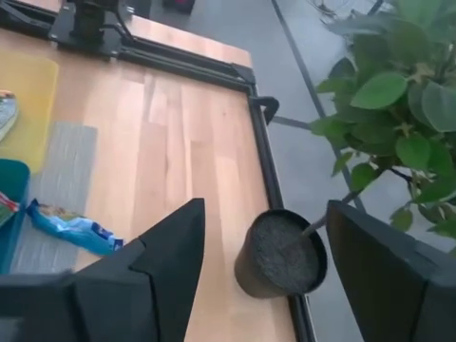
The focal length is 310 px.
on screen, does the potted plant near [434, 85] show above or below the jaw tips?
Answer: above
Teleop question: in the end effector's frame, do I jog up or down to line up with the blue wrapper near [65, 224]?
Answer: down
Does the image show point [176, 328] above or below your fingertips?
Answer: below
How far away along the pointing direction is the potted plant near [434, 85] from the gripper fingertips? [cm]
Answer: 7.6
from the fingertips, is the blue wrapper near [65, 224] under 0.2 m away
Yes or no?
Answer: no
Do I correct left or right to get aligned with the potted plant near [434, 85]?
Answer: right
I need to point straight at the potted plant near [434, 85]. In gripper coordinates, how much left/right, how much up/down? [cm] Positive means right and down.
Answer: [9.8, -4.0]
